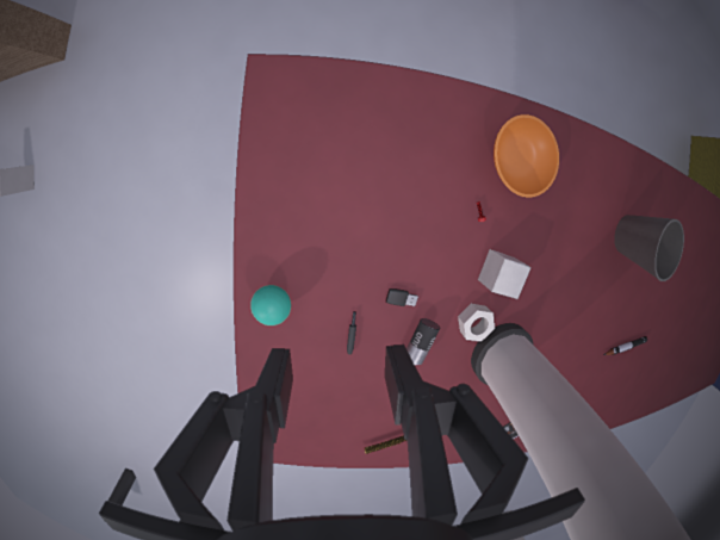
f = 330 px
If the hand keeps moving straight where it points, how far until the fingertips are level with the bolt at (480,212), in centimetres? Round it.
20cm
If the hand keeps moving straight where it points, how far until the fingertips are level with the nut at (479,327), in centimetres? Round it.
21cm
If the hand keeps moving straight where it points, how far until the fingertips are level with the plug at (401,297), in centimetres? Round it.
20cm
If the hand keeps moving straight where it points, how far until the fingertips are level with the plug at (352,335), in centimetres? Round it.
20cm
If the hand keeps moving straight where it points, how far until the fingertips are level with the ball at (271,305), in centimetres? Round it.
17cm
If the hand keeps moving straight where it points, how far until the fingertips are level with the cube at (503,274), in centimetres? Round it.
17cm
